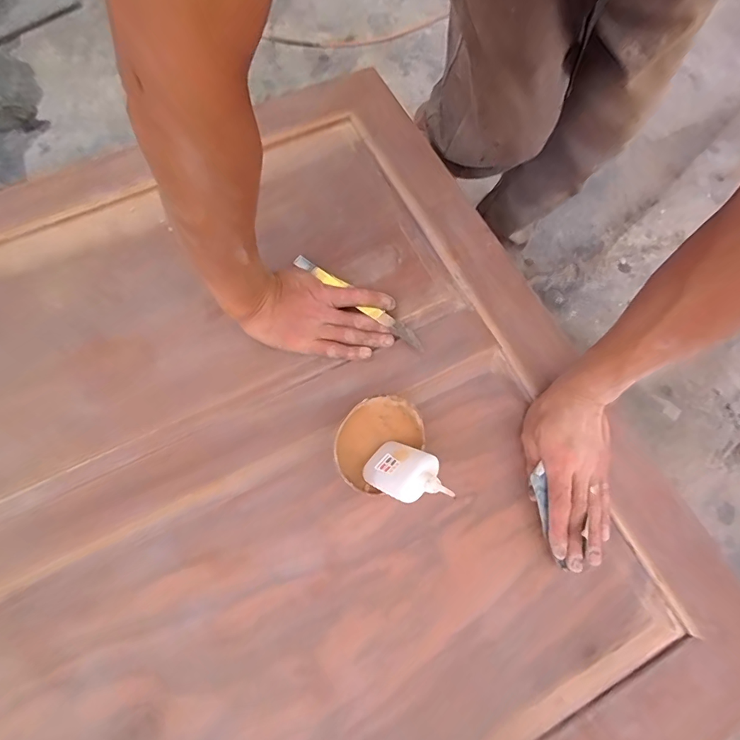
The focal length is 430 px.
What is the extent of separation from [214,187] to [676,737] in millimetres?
604

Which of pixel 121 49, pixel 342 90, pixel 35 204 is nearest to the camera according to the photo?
pixel 121 49

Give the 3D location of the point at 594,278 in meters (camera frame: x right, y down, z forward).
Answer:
(0.548, -0.223, 1.056)

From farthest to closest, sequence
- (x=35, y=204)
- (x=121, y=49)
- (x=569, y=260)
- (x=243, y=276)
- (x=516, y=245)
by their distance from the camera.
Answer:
(x=569, y=260), (x=516, y=245), (x=35, y=204), (x=243, y=276), (x=121, y=49)

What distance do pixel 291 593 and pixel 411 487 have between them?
0.160 meters

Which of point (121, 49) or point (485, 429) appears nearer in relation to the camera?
point (121, 49)

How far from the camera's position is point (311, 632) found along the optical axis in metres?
0.406

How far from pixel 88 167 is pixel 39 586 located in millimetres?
526

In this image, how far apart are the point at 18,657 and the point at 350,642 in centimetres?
30.9

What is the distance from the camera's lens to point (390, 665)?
39.9cm

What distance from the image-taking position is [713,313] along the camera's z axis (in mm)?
327

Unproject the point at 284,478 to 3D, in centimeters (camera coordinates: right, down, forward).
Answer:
(-9.0, 11.5, 45.7)

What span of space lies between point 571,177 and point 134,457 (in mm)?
754

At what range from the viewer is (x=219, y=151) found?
271 mm

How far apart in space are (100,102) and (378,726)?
165.4cm

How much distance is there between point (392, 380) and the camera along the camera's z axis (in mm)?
493

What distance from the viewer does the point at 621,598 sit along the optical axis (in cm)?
42.5

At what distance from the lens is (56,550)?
432 mm

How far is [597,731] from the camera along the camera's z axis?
390mm

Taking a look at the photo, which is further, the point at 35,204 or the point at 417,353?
the point at 35,204

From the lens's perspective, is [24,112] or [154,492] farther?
[24,112]

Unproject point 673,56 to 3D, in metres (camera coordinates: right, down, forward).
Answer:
(0.353, -0.365, 0.504)

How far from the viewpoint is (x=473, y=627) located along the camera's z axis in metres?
0.411
